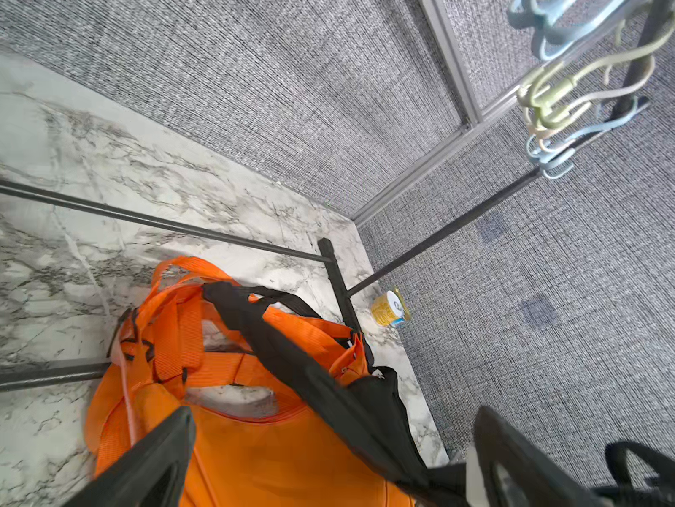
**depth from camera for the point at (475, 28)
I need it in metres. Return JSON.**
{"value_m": 0.609}

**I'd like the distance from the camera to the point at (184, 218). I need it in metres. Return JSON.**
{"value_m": 0.439}

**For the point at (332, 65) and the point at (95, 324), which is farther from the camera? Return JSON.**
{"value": "point at (332, 65)"}

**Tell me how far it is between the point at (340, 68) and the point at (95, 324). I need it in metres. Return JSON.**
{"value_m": 0.578}

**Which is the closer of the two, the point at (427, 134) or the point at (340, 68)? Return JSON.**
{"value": "point at (340, 68)"}

